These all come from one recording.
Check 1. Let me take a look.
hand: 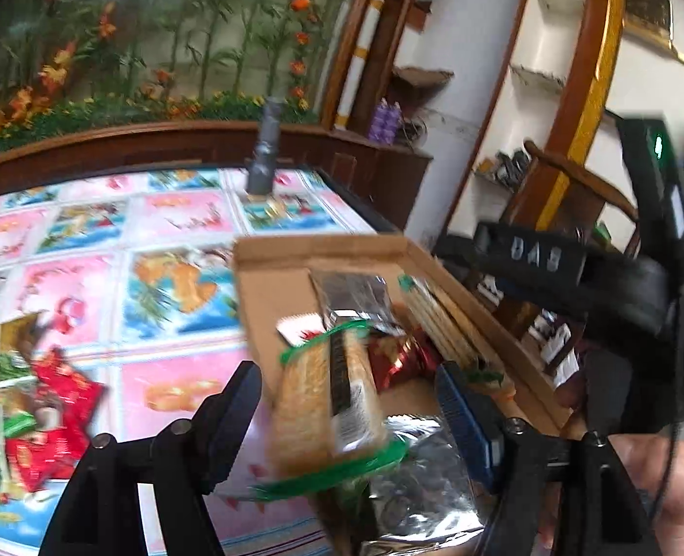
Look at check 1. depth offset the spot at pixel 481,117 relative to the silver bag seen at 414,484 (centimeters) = 111.0
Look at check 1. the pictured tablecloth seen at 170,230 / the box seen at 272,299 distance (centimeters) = 16.7
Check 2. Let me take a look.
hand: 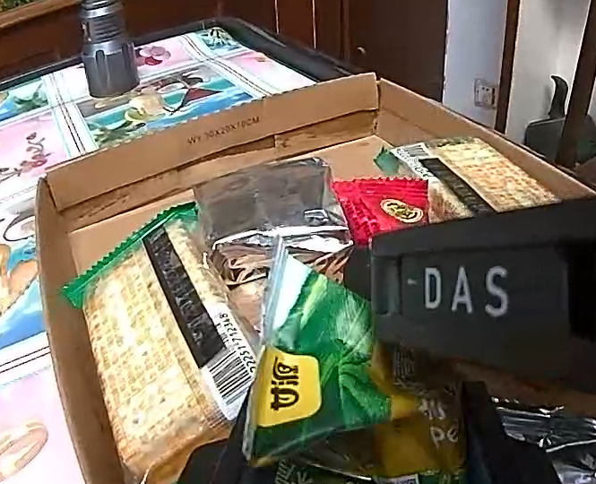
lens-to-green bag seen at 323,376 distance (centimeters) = 9.5
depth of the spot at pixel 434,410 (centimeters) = 9.9
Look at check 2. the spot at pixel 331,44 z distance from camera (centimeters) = 140.2
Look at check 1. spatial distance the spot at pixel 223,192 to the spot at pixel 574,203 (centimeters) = 81.0
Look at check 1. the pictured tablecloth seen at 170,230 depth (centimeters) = 30.8
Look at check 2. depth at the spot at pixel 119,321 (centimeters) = 16.8
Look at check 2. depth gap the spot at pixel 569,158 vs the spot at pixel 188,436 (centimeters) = 68.3
